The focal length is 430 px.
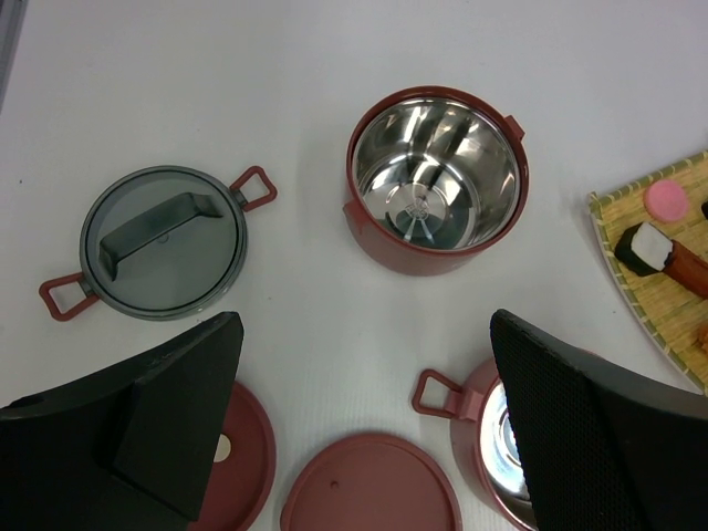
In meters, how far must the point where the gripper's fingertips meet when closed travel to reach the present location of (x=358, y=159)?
0.229

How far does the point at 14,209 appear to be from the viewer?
0.392 m

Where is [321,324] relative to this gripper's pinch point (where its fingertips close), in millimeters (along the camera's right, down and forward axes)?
(-35, 33, 240)

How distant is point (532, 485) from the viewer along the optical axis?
0.370 ft

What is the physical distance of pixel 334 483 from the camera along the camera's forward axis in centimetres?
35.1

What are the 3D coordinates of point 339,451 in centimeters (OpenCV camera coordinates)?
(-1.7, 15.4, 35.6)

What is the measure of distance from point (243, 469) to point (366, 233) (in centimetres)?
21.4

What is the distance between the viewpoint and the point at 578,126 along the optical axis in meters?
0.465

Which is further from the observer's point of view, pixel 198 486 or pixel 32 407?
pixel 198 486

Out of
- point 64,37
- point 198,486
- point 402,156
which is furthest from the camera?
point 64,37

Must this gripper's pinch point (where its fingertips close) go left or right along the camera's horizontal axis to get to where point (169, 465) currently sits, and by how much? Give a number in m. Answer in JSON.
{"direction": "left", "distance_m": 0.044}

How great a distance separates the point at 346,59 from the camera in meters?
0.463

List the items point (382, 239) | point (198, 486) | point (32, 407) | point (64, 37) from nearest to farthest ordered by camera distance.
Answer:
point (32, 407), point (198, 486), point (382, 239), point (64, 37)

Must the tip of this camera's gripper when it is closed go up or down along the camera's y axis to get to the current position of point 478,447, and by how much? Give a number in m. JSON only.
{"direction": "down", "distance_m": 0.116}

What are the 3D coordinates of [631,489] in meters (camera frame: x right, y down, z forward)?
(0.045, 0.037, 0.070)

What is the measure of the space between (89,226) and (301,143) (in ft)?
0.684

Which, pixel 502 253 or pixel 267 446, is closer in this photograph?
pixel 267 446

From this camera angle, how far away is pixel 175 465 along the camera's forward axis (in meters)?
0.100

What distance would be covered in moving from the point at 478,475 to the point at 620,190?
310 millimetres

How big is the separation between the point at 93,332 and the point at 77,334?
0.50 inches

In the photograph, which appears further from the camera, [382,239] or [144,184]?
[144,184]

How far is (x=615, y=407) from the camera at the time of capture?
74 mm

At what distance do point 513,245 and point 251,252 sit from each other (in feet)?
0.829

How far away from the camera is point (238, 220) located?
0.393 meters

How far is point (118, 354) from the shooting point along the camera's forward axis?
1.206 feet

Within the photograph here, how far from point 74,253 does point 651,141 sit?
0.595 m

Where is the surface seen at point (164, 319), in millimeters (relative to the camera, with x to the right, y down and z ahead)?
(-168, 46, 370)
